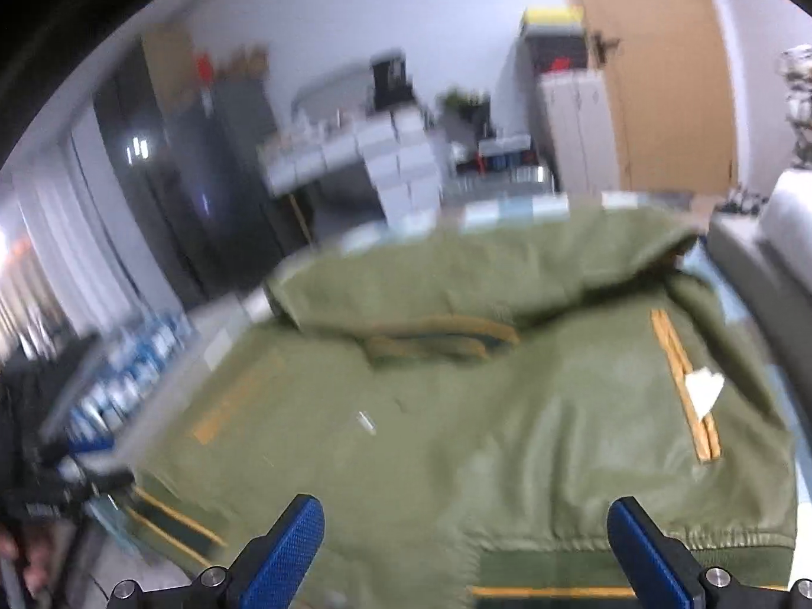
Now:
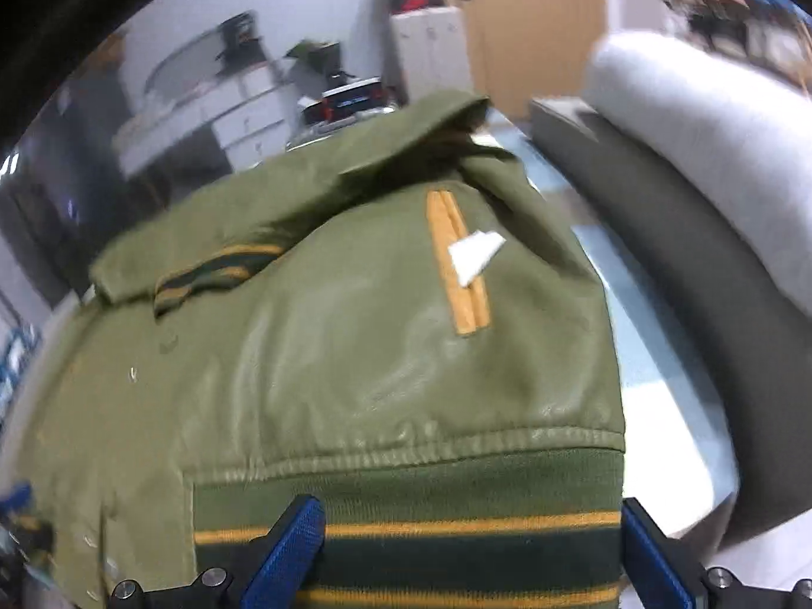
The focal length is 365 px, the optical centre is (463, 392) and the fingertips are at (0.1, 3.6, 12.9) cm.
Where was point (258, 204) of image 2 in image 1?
[487, 281]
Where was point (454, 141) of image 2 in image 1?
[663, 261]
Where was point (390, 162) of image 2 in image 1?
[625, 281]
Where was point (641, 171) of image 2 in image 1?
[811, 324]
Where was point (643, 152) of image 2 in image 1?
out of view
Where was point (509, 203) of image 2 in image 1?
[720, 341]
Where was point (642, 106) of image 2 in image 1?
out of view
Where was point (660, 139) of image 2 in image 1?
out of view
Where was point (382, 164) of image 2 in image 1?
[618, 282]
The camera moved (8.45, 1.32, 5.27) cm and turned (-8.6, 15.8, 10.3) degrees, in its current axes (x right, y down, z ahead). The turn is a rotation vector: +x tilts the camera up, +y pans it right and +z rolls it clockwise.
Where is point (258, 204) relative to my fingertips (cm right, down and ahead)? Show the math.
Same point in image 1: (487, 281)
Lens distortion: too large to triangulate
Depth ≈ 22.0 cm
Right of the camera ≈ -15.8 cm
Down from the camera ≈ -14.5 cm
From the fingertips = (right, down, depth) − fingertips = (-15.8, -14.5, 22.0) − (0.1, 3.6, 12.9) = (-15.9, -18.1, 9.1) cm
Between the fingers? no
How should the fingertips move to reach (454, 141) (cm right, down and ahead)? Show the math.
Same point in image 1: (663, 261)
Lens distortion: too large to triangulate
Depth ≈ 21.3 cm
Right of the camera ≈ -0.7 cm
Down from the camera ≈ -17.8 cm
From the fingertips = (right, down, depth) − fingertips = (-0.7, -17.8, 21.3) − (0.1, 3.6, 12.9) = (-0.8, -21.4, 8.4) cm
Between the fingers? no
